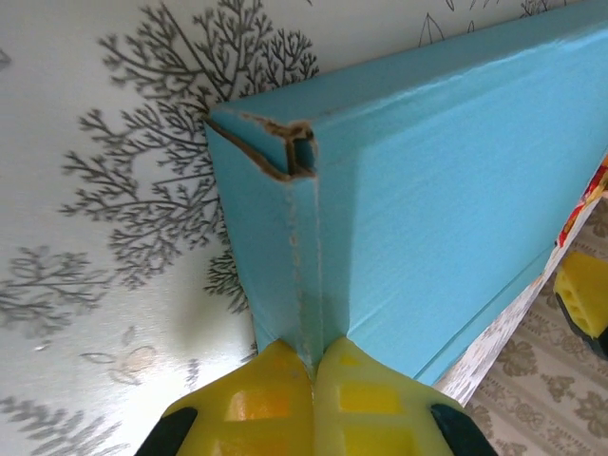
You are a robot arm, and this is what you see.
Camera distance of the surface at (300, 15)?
7.1 centimeters
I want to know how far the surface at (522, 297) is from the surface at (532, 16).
44.4 centimeters
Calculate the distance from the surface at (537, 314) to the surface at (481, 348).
26.3 centimeters
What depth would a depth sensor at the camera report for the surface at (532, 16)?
13.1 centimeters
